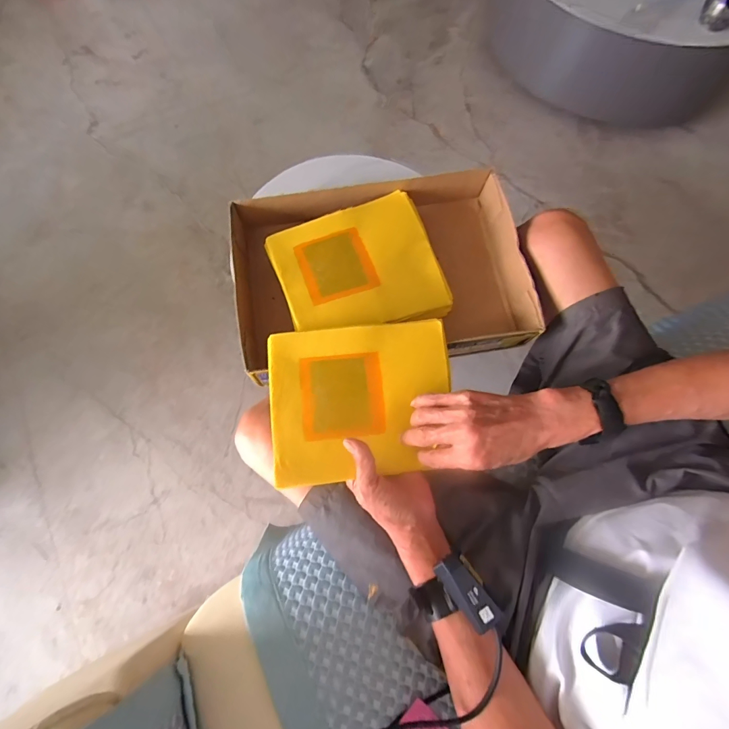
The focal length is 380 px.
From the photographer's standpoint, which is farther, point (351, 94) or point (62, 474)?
point (351, 94)

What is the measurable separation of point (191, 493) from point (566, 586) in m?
0.800

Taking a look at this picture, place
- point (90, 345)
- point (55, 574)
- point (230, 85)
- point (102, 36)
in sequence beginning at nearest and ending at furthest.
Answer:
point (55, 574) < point (90, 345) < point (230, 85) < point (102, 36)

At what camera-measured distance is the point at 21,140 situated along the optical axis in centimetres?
121.1

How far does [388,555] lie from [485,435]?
186mm

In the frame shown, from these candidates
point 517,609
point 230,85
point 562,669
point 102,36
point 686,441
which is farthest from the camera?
point 102,36

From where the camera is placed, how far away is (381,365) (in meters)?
0.487

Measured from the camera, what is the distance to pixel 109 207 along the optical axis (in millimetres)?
1234

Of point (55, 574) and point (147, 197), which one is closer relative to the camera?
point (55, 574)

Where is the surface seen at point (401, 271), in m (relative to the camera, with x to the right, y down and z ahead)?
(0.053, -0.132, 0.543)

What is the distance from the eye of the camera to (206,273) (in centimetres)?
101.7

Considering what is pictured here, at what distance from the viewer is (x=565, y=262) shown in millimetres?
524

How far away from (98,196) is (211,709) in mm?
1404

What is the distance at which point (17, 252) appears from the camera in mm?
1154

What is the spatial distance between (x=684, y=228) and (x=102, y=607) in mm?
1941

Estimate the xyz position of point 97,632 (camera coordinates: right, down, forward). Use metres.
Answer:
(-0.576, 0.578, 0.822)

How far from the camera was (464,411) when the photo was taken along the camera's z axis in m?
0.397

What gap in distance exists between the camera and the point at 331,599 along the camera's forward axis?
469 millimetres

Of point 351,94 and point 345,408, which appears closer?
point 345,408

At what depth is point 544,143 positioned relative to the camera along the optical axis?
127.0 cm

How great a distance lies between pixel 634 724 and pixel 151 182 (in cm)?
157.5

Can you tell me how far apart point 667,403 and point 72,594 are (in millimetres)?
1145

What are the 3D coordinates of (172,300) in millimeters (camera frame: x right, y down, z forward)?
(-513, -172, 1017)
